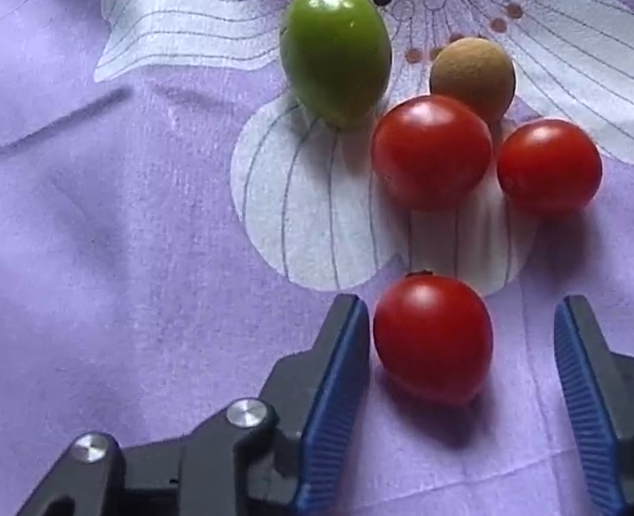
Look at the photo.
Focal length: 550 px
The camera is separated from the surface at x=376, y=84 by 15.0cm.
Along the camera's viewing axis, the surface at x=323, y=334 is 10.9cm out.
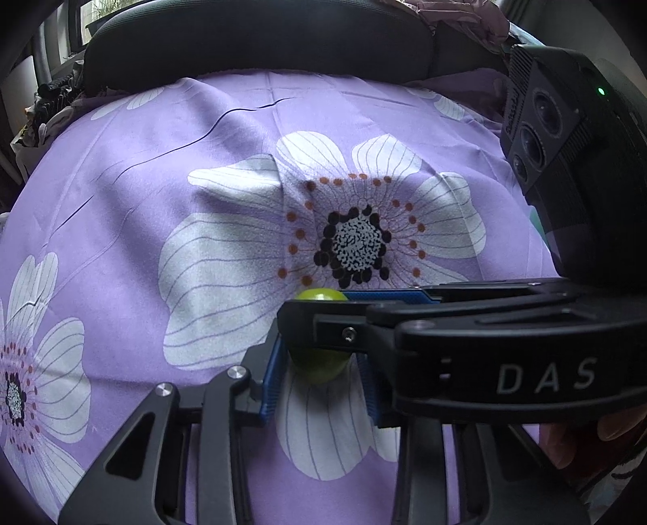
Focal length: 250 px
The camera is separated from the surface at x=326, y=367 by 10.0cm.
Along the camera's viewing axis, the surface at x=297, y=438 is 8.9cm out.
